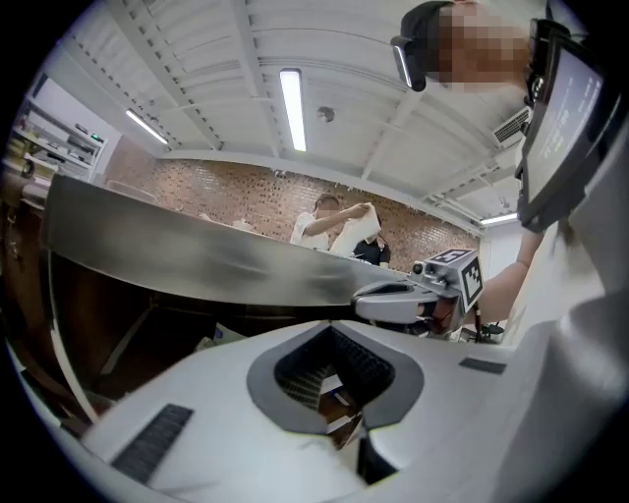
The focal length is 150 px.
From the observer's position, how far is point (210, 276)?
0.446 ft

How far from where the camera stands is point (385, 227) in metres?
2.447

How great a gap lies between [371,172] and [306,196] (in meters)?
1.238

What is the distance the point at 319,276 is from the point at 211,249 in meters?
0.147

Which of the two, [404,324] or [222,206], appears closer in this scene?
[404,324]

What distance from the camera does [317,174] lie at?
7.682 ft

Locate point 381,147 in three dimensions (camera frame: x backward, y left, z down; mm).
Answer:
(-1646, -795, -1333)

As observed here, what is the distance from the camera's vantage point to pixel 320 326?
0.100 m

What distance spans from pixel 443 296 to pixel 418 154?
7.725 ft

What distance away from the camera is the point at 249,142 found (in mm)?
2160

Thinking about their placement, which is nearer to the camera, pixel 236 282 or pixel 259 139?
pixel 236 282

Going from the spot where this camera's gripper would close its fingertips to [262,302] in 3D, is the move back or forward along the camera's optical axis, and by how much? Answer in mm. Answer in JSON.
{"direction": "forward", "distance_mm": 66}

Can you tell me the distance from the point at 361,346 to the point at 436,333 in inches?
6.08

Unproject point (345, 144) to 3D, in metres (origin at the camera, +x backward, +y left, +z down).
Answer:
(-1.930, -0.361, -1.558)

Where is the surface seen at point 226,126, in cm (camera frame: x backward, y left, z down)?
(-173.8, 152.7, -199.1)

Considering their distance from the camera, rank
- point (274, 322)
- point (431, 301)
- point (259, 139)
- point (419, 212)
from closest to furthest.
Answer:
point (431, 301) < point (274, 322) < point (259, 139) < point (419, 212)

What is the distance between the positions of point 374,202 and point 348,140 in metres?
1.117

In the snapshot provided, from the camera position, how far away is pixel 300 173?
230.5 cm

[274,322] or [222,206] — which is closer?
[274,322]

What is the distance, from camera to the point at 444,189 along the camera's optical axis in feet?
6.285

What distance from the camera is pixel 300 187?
2331mm

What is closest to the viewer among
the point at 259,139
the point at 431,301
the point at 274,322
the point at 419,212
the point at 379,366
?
the point at 379,366

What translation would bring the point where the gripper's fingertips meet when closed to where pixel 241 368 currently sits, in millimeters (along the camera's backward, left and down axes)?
(59, 44, 0)

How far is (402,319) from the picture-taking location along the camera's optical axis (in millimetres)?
146

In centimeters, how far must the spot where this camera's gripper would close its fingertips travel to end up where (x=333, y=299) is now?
13.9

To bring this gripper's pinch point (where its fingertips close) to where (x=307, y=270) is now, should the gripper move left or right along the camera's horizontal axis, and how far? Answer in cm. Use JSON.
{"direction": "left", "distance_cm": 2.8}

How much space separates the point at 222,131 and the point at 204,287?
10.185ft
